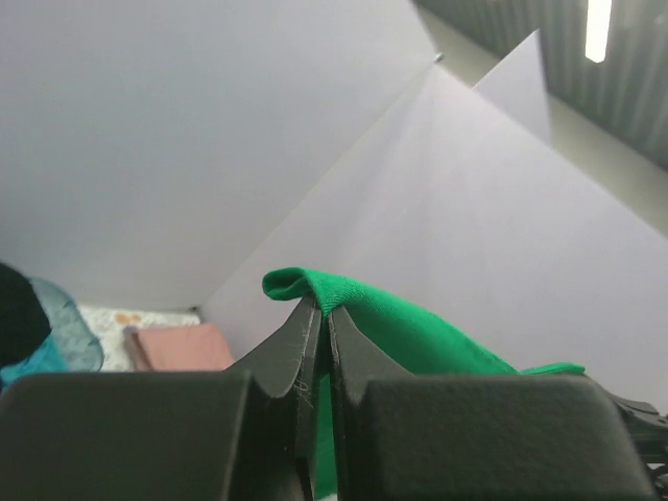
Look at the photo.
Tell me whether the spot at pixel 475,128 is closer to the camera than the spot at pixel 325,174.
Yes.
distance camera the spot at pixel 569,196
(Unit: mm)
About 809 millimetres.
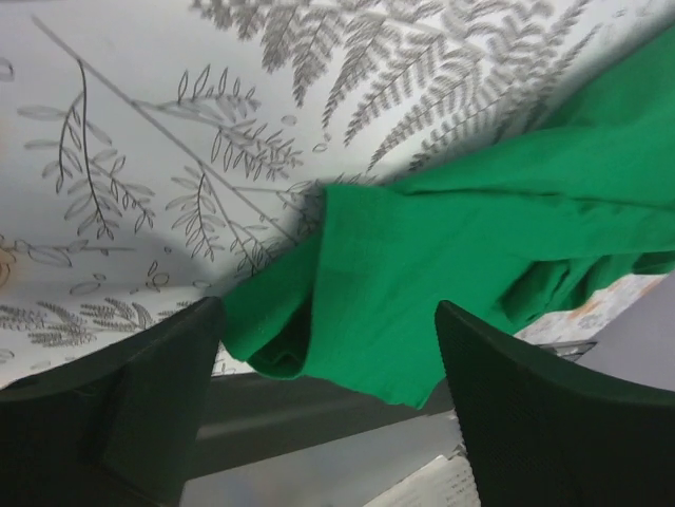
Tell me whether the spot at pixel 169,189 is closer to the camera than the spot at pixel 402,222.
Yes.
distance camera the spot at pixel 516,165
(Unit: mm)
About 166 millimetres.
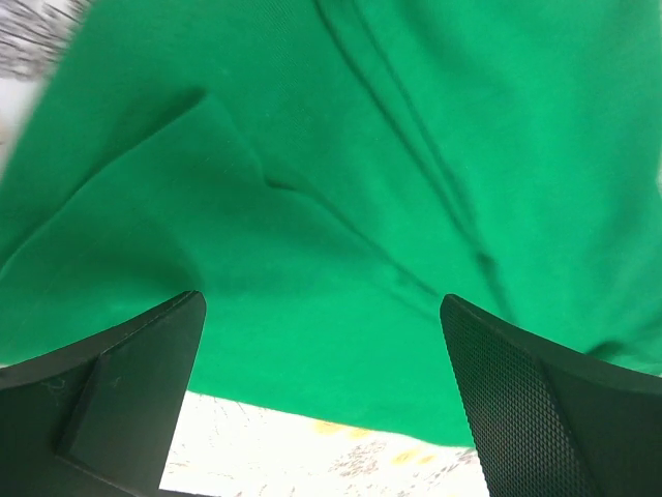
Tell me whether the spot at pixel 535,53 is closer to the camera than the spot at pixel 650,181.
Yes.
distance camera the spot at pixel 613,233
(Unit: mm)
About 233 millimetres.
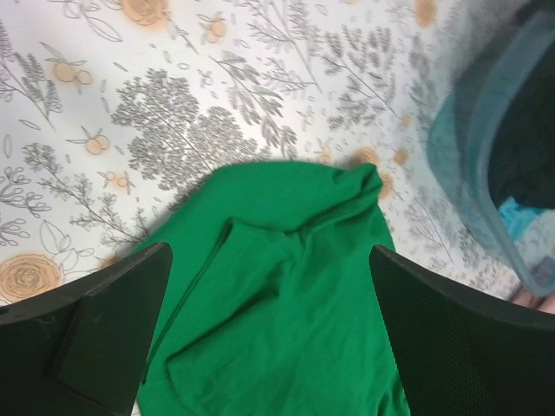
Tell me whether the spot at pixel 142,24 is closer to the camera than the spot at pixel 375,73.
Yes.
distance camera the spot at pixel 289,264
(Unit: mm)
About 327 millimetres.
